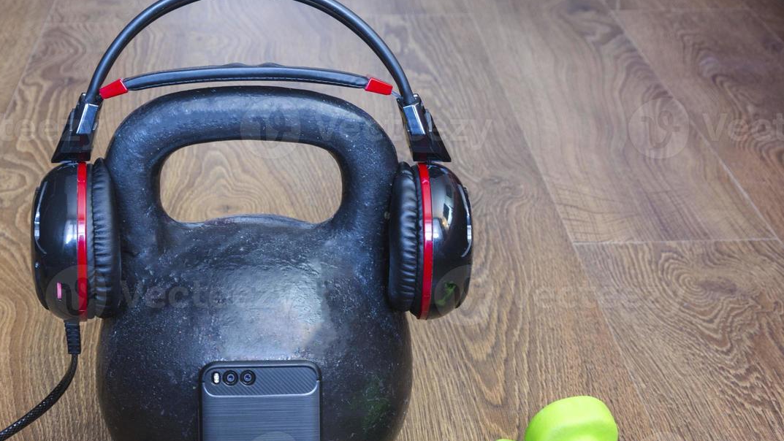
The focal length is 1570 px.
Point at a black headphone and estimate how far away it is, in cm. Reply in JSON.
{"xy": [95, 198], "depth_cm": 92.7}
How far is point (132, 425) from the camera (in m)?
0.974
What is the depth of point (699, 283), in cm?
132.9
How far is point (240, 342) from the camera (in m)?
0.937
